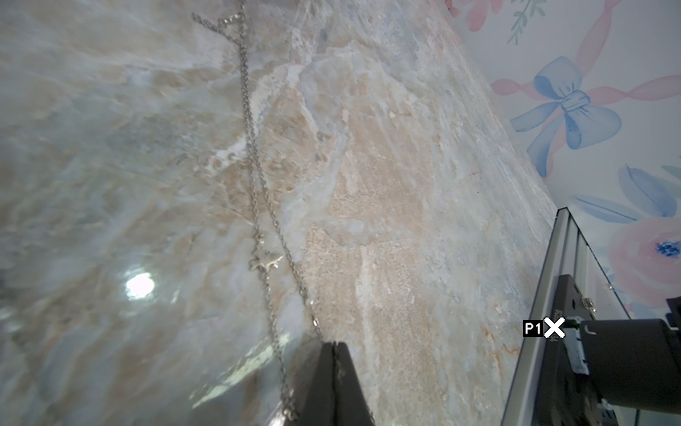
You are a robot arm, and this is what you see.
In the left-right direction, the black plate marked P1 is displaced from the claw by 20.7 cm right.
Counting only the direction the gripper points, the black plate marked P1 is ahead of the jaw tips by 9.3 cm.
